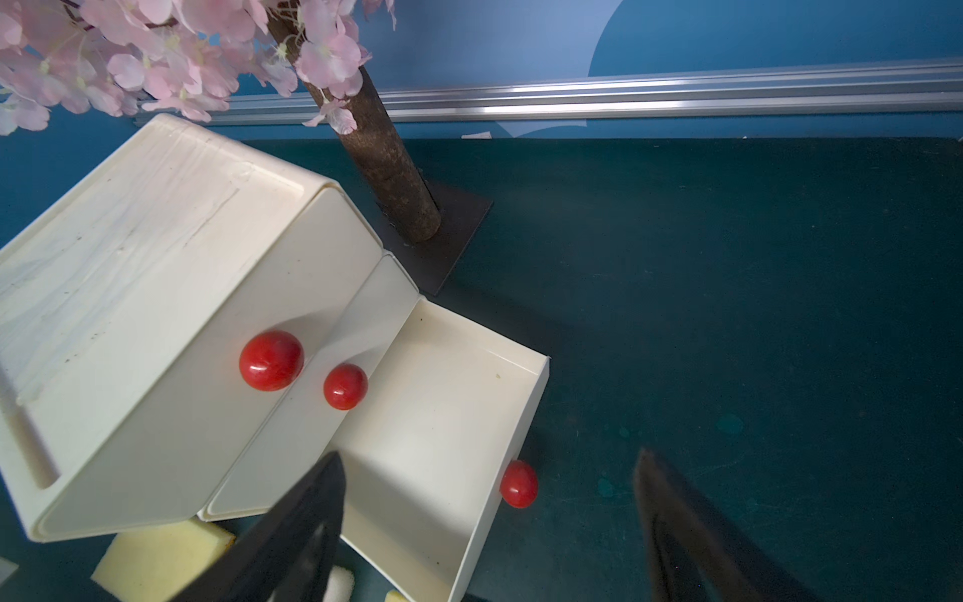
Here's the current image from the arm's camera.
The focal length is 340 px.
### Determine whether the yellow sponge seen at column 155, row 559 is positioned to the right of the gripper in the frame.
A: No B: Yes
A

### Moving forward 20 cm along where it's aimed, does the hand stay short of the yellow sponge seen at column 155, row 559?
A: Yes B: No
B

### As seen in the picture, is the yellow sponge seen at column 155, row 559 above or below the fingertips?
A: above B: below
B

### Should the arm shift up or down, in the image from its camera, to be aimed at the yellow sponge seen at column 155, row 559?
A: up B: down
B

